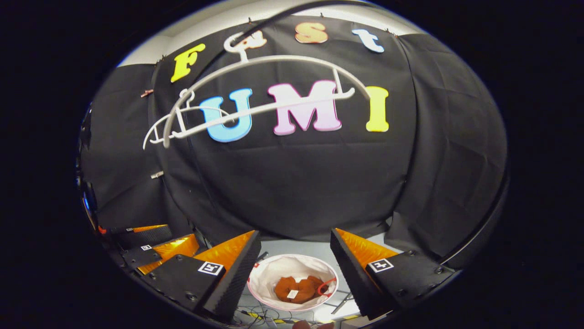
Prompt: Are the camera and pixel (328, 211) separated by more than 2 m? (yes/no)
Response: no

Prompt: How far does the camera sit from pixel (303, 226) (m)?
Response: 1.015 m, roughly.

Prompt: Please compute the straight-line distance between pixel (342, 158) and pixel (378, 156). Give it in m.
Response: About 0.226 m.

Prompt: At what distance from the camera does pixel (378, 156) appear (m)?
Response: Approximately 0.746 m.

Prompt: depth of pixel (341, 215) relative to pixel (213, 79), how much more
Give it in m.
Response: About 0.365 m further away.

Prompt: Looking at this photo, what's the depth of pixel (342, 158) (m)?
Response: Close to 0.761 m.

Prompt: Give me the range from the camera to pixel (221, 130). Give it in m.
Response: Pixel (221, 130) sits about 0.699 m away.

